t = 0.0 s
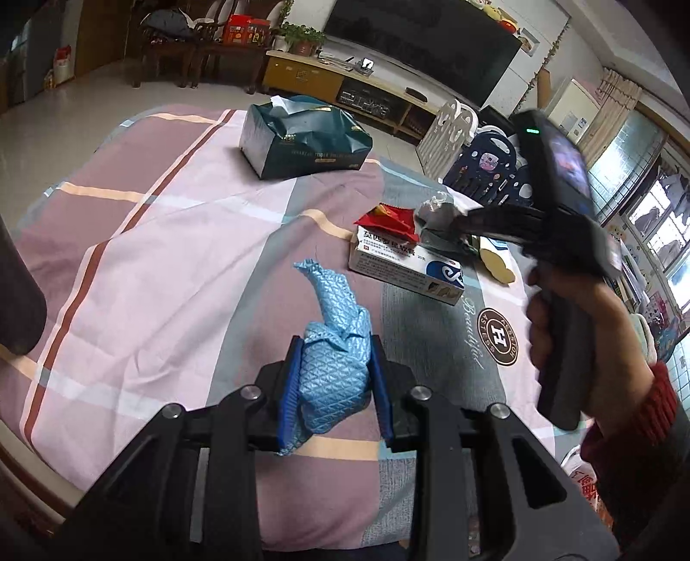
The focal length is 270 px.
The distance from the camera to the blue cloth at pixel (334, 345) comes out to 4.1 inches.
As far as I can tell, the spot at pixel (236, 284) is 7.3 inches from the camera.
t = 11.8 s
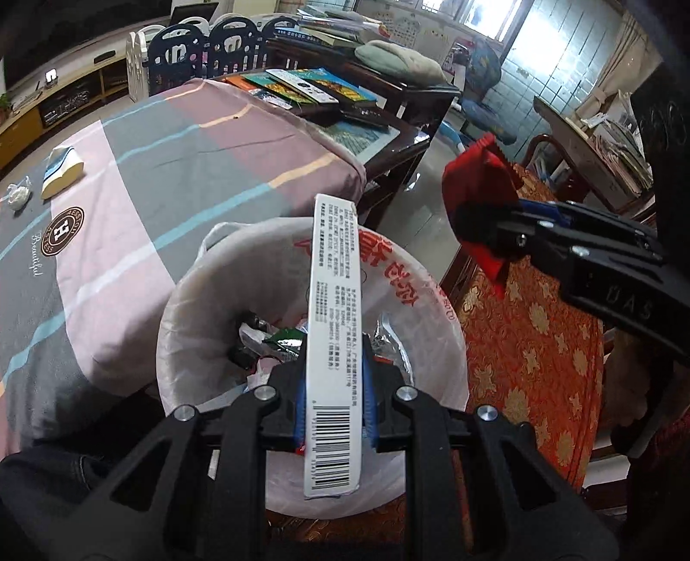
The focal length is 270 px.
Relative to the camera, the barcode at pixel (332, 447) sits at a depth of 3.0 inches.
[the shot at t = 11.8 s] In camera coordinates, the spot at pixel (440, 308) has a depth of 10.2 inches.
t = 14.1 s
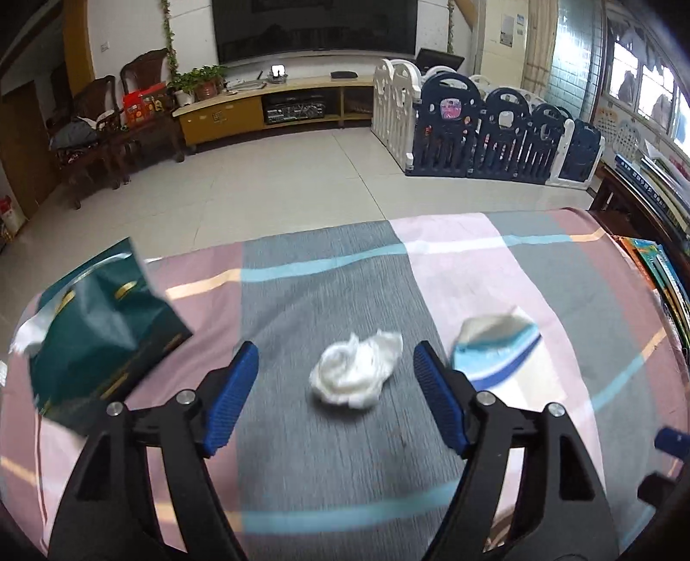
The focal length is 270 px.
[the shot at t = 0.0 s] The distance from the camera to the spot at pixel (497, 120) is 74.7 inches.
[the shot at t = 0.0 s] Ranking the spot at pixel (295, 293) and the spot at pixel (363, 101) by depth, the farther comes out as the spot at pixel (363, 101).
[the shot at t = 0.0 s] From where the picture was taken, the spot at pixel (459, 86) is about 71.5 inches away.
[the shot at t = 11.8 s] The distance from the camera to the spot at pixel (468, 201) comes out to 4.2 inches.
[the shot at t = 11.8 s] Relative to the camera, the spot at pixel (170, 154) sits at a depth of 11.8 inches.
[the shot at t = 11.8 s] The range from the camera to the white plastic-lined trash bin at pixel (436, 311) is 10.4 inches.
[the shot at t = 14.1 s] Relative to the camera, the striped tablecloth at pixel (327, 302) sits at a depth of 8.1 inches.
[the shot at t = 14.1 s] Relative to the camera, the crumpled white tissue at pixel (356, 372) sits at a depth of 5.4 inches.
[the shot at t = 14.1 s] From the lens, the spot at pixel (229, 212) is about 45.2 inches away.
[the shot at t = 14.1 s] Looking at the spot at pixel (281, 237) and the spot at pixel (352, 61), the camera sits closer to the spot at pixel (281, 237).
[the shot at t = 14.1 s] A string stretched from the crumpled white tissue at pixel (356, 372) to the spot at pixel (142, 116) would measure 84.9 inches.
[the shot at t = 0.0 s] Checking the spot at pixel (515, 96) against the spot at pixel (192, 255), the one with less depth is the spot at pixel (192, 255).
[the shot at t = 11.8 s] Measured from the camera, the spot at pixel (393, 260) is 11.2 inches away.
